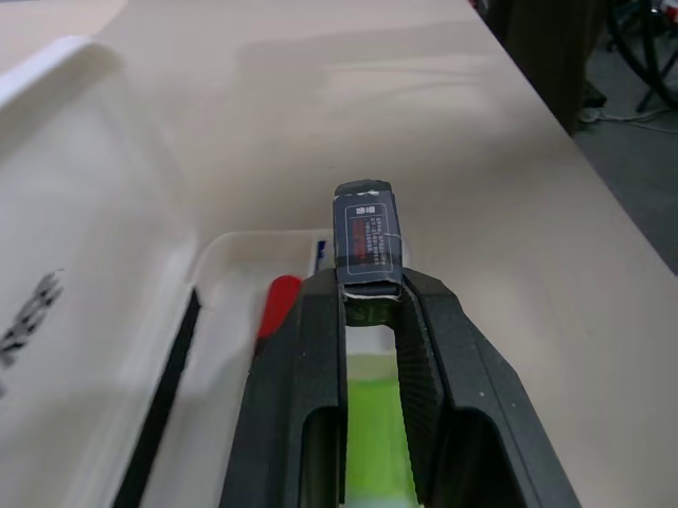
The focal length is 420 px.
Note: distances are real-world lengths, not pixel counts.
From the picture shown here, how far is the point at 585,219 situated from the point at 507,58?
0.207 meters

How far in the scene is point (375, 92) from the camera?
0.296 m

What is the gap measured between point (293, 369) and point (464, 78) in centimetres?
30.5

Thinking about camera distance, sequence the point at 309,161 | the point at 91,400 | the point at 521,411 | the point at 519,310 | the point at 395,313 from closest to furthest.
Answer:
1. the point at 521,411
2. the point at 395,313
3. the point at 91,400
4. the point at 519,310
5. the point at 309,161

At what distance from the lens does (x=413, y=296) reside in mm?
82

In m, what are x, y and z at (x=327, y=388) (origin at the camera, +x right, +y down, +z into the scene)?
(-0.001, 0.019, 0.060)

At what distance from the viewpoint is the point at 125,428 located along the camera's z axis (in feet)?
0.405

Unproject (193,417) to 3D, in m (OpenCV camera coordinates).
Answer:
(-0.046, 0.052, 0.132)

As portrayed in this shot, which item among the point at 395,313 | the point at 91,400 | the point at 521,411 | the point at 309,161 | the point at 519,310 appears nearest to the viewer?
the point at 521,411

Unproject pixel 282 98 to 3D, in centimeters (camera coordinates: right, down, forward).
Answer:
(-3.9, -11.2, 29.5)

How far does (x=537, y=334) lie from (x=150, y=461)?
133 mm

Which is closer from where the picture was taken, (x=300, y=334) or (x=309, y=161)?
(x=300, y=334)

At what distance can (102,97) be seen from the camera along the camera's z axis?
0.406 feet

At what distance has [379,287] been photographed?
0.092m

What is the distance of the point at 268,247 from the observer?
0.596ft

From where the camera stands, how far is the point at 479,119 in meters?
0.263

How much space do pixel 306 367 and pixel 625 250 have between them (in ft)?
0.551

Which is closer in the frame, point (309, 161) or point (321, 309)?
point (321, 309)

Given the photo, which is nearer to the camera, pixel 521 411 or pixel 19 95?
pixel 521 411

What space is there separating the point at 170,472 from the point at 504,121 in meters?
0.255

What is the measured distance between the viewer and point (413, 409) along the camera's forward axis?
7.3 centimetres

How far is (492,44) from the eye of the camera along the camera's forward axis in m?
0.354

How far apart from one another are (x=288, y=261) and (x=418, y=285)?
0.314 feet
